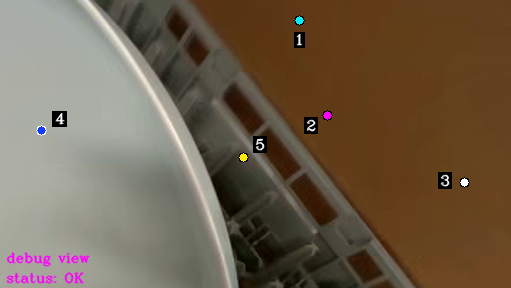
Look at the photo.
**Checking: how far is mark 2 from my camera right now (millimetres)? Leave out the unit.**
501

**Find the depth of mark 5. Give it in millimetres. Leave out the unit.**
437

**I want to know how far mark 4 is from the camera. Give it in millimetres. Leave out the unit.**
112

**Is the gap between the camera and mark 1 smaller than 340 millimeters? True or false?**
false

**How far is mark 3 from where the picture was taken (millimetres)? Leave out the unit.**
450

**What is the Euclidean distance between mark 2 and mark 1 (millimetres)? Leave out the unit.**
104

